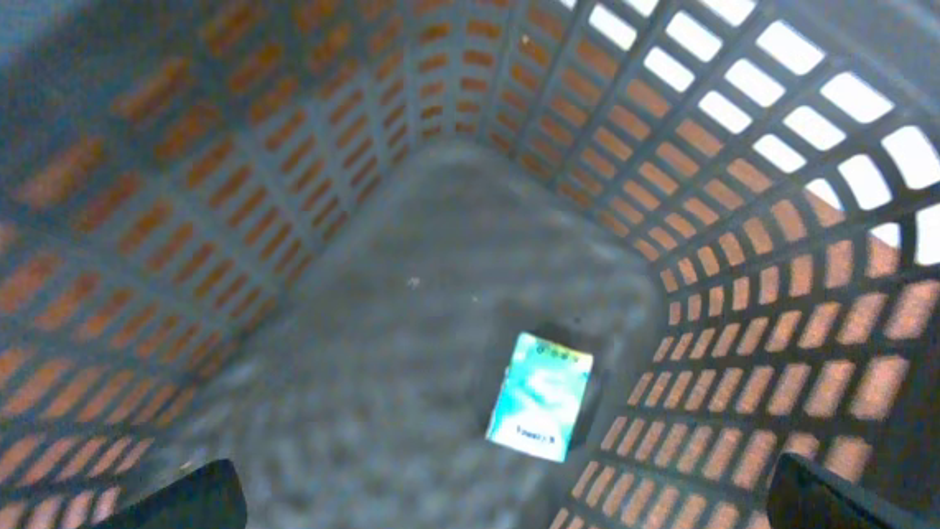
How long is the green packet, as best you can tell?
A. 3.3 centimeters
B. 11.1 centimeters
C. 7.4 centimeters
D. 5.0 centimeters
C. 7.4 centimeters
Say the depth of the green packet.
A. 16.9 centimeters
B. 35.7 centimeters
B. 35.7 centimeters
For a two-finger grasp, how wide is the green packet?
A. 11.2 centimeters
B. 5.2 centimeters
B. 5.2 centimeters
